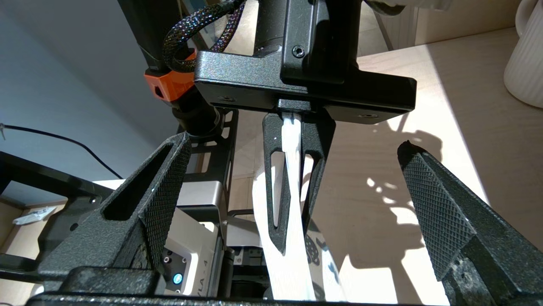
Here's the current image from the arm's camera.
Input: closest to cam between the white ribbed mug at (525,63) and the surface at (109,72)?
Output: the white ribbed mug at (525,63)
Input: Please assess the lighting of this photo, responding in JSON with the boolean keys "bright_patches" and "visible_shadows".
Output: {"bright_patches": true, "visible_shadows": true}
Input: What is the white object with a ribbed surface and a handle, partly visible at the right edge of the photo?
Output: It appears to be a mug.
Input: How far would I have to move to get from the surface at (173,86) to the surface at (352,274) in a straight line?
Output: 43.2 centimeters
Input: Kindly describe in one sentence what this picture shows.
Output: The picture shows black robotic gripper parts and other mechanical equipment, with a long white material in the middle, over a light-coloured surface lit by patches of bright light.
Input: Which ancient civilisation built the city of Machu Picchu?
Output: The Inca civilisation
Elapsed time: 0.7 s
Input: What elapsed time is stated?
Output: 0.7 seconds
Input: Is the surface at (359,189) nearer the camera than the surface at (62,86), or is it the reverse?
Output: the surface at (359,189)
